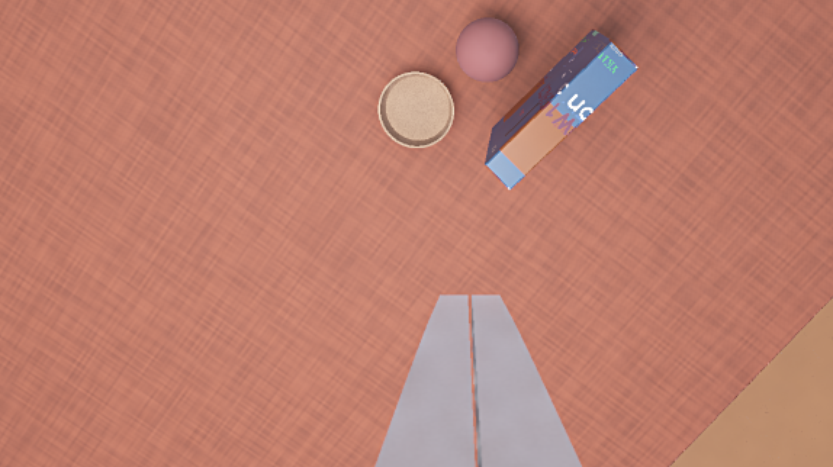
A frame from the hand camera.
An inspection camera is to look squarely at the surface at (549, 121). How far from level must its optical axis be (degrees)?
90
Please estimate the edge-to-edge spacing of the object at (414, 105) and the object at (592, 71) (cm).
2.8
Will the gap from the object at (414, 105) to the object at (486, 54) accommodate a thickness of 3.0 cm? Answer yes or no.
No.
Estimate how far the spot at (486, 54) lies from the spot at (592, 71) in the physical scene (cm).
10.6
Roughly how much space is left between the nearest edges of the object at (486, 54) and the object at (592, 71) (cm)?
2.0
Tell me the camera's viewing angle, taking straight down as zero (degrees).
18
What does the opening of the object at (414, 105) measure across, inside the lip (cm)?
5.1
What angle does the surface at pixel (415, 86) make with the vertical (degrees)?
90
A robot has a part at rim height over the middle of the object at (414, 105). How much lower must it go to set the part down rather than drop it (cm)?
0.9
